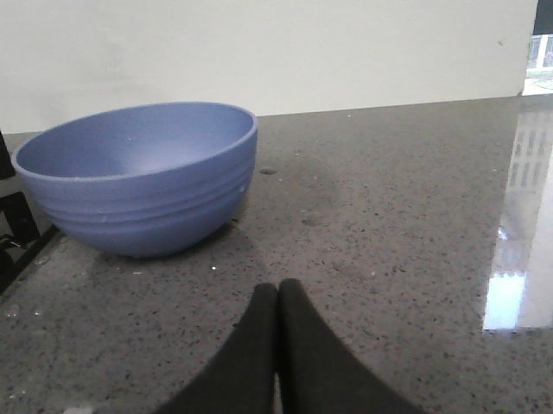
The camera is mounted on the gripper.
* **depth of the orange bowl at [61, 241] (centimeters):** not in frame
* **d(the periwinkle ribbed bowl at [139, 177], pixel [471, 394]) (centimeters):** 17.2
